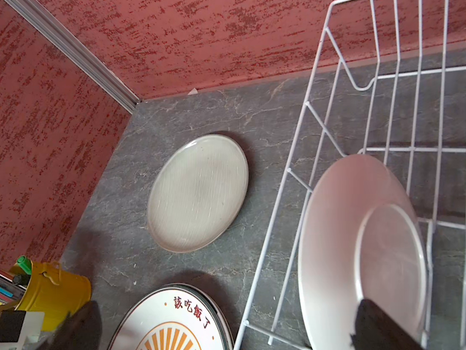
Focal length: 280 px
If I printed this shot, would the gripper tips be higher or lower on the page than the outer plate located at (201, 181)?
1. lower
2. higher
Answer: 1.
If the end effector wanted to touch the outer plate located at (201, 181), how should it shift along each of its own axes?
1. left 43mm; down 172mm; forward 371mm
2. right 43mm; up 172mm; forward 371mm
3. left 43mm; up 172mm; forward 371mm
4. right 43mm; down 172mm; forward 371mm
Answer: 1.
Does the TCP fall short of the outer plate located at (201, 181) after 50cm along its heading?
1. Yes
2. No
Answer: 2.
